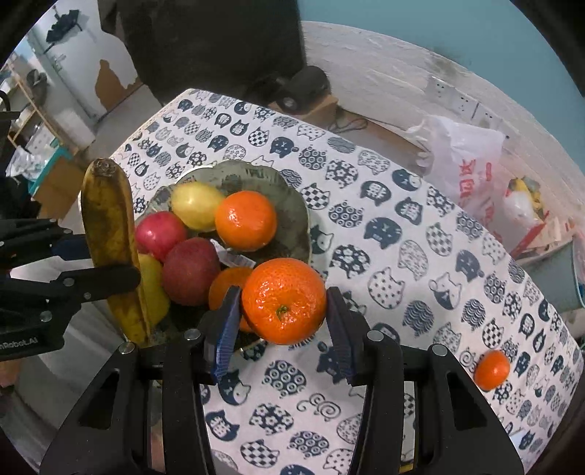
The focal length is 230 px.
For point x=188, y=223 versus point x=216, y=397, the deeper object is point x=188, y=223.
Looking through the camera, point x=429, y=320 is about 19 cm away.
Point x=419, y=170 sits 68 cm from the camera.
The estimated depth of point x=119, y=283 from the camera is 11 cm.
